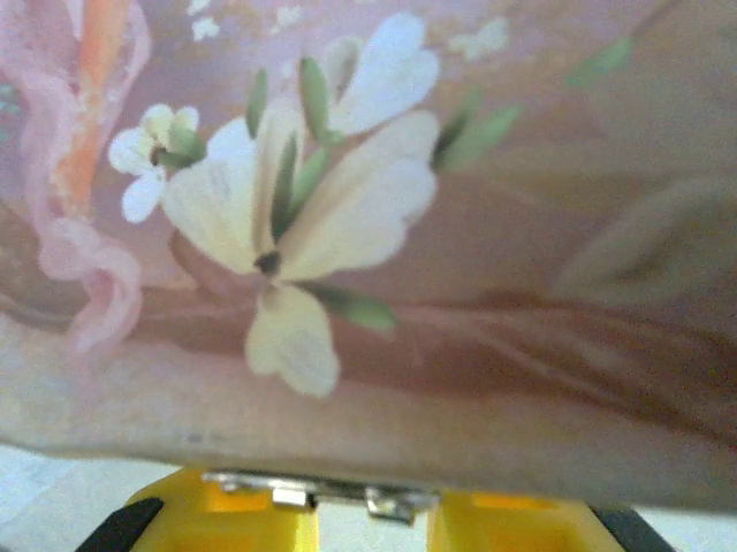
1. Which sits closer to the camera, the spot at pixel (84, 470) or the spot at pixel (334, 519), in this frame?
The spot at pixel (334, 519)
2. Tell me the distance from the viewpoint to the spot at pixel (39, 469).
29 cm
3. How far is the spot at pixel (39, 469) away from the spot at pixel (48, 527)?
4 cm
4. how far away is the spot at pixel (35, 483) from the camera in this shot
30 cm
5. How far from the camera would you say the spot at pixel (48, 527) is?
30 cm
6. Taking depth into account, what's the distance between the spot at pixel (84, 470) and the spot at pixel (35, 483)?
5 cm
